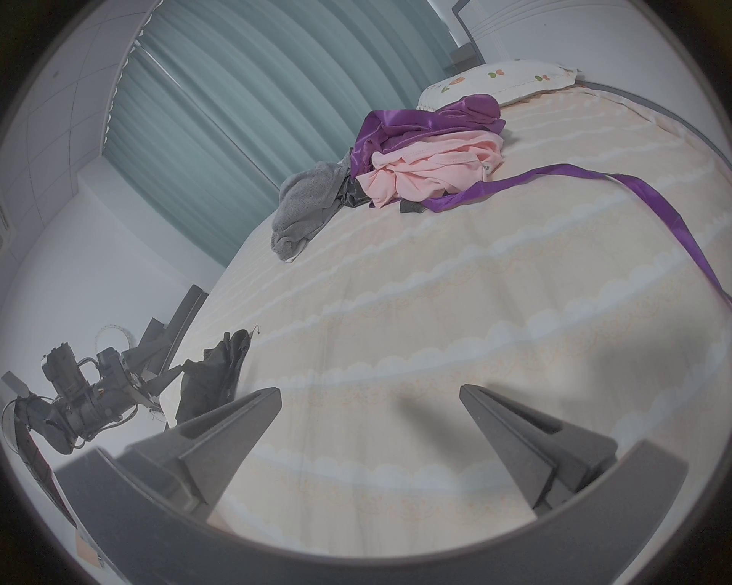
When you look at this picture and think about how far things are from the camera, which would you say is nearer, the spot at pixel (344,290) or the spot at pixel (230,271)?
spot at pixel (344,290)
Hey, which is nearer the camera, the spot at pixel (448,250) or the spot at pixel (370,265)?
spot at pixel (448,250)
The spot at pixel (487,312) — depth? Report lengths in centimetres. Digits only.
12.3
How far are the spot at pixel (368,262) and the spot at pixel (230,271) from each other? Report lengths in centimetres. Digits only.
100.7
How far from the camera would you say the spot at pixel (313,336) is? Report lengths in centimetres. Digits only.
22.0
